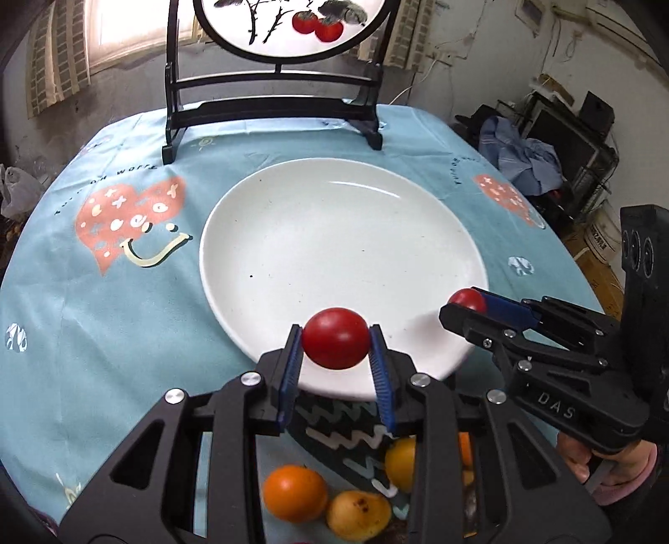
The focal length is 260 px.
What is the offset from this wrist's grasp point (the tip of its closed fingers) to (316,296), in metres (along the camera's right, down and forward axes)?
(-0.014, -0.010, 0.074)

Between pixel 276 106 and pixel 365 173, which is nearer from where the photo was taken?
pixel 365 173

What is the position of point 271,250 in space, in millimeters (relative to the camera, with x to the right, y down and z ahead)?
(-56, -13, 225)

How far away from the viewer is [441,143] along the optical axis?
46.9 cm

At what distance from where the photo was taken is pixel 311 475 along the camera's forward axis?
10.9cm

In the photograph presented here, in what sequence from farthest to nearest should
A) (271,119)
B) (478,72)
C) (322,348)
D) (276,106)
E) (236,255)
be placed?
1. (478,72)
2. (271,119)
3. (276,106)
4. (236,255)
5. (322,348)

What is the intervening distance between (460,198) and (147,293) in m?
0.403

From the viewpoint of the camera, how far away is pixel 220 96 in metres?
0.763

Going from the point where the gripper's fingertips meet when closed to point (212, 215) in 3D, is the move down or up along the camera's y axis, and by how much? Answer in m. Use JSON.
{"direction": "up", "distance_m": 0.077}

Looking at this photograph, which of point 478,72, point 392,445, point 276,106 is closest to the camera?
point 392,445

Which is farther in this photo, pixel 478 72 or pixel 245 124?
pixel 478 72

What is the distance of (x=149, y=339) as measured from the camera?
15.3 cm

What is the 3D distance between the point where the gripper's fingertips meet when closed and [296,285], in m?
0.085

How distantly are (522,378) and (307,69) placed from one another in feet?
3.580

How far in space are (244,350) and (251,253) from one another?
10.1 centimetres

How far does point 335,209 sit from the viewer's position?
273mm

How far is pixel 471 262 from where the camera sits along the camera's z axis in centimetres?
23.4

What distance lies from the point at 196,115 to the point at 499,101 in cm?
148.9

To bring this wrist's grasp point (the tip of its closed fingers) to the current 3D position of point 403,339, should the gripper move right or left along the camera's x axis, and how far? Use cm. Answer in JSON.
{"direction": "right", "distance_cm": 5.5}

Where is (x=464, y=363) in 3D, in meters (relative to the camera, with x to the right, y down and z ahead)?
(0.113, 0.085, 0.192)

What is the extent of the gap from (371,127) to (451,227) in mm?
256

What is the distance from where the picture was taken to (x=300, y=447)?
13.6 cm

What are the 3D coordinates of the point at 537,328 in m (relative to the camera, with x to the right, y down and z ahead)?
(0.141, 0.044, 0.134)

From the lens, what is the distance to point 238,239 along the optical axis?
216 mm

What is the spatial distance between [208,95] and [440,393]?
3.580 feet

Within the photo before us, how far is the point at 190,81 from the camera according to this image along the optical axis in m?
0.270
